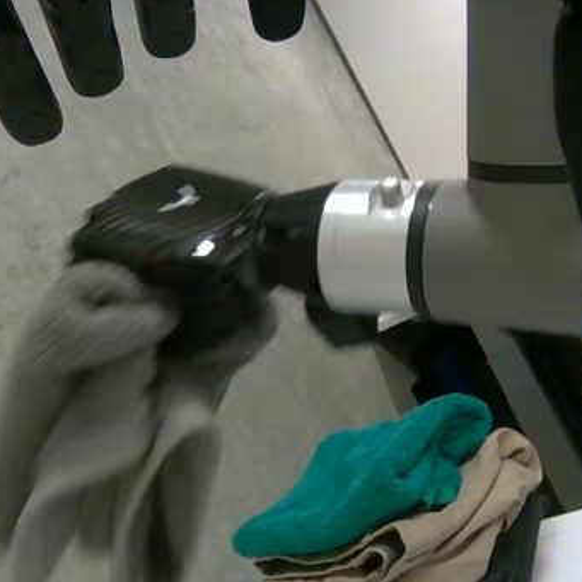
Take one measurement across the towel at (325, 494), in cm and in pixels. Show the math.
Physical size ≈ 25.1 cm
Endpoints: (237, 530), (489, 429)
Size in pixels = √((489 - 237)² + (530 - 429)²) = 271 px
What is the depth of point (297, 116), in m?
2.053
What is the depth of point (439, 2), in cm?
228.5
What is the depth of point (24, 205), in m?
0.958
